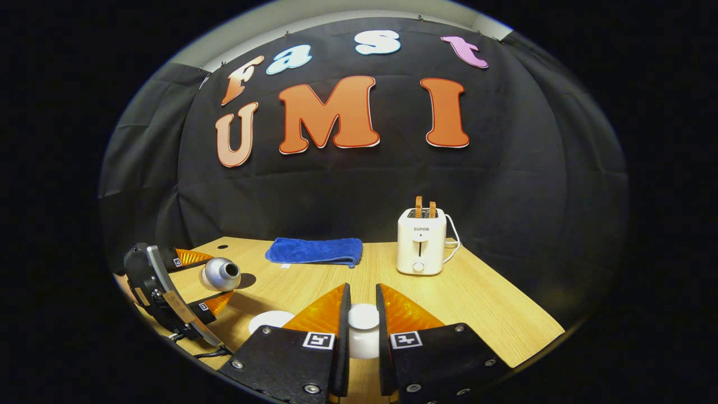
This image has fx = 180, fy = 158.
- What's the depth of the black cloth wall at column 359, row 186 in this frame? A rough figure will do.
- 23 in
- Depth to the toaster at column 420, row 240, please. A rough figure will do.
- 15 in
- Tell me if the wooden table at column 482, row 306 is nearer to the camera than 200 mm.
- No
